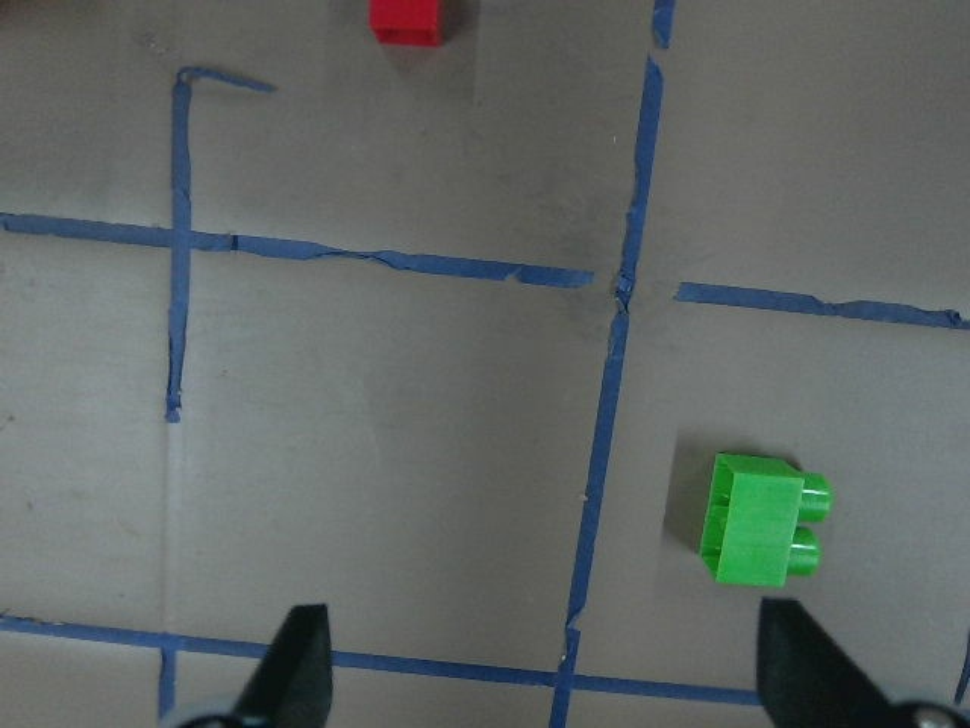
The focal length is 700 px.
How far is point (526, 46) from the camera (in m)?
0.353
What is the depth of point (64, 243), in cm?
37.5
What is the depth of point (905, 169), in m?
0.364
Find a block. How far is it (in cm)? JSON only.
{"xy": [755, 545], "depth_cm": 37.1}
